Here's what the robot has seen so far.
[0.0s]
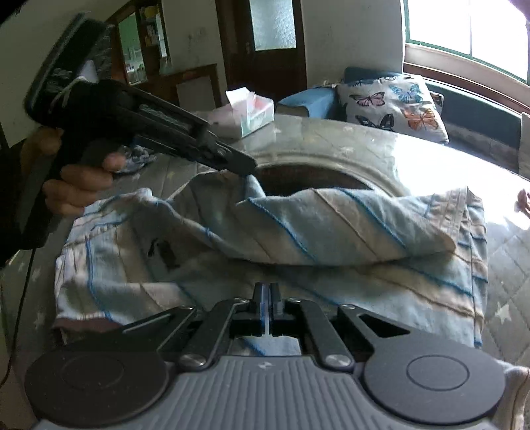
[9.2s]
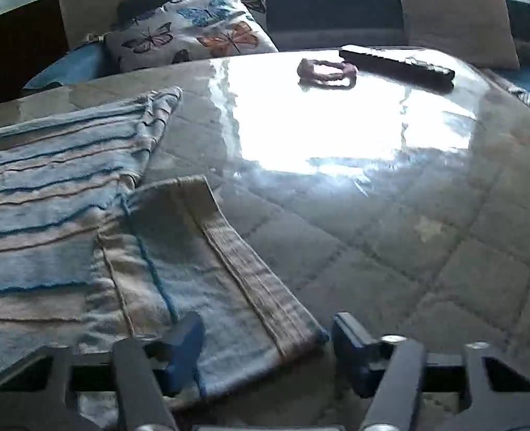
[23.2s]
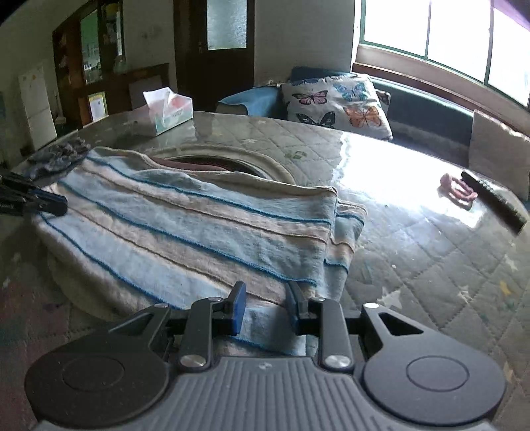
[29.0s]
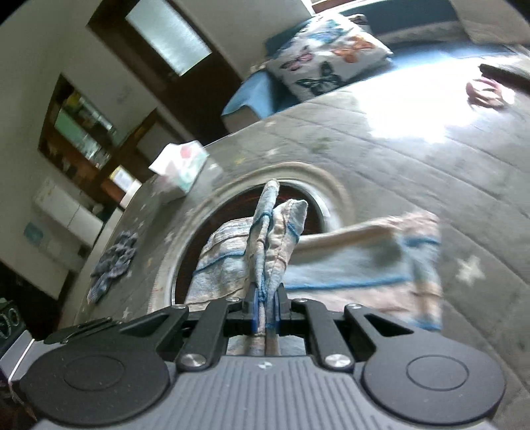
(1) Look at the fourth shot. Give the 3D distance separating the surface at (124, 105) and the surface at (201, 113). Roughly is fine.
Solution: 95 cm.
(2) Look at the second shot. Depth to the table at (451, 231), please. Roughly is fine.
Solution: 22 cm.
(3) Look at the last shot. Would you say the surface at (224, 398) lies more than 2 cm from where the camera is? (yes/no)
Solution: Yes.
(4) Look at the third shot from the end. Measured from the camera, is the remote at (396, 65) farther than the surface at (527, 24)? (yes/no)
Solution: No.
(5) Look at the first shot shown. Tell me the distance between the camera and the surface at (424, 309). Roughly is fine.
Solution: 15 cm.
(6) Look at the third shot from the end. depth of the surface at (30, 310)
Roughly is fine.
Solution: 18 cm.
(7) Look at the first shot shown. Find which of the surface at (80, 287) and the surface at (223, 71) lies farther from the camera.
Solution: The surface at (223, 71).
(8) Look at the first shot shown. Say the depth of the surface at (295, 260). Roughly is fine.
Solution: 19 cm.
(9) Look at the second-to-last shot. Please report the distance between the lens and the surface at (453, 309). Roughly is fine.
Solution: 16 cm.
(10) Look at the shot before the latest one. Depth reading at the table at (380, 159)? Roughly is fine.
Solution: 37 cm.
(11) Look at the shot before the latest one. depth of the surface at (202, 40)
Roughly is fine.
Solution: 197 cm.
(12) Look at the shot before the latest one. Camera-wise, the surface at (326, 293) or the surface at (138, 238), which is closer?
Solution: The surface at (326, 293).
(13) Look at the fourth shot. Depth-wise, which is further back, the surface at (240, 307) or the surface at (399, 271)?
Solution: The surface at (399, 271).
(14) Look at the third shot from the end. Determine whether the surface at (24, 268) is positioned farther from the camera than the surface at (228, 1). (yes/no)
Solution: No.
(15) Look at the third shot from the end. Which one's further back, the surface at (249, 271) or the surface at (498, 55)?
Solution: The surface at (498, 55).
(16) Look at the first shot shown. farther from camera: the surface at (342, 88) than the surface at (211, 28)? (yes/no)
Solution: No.
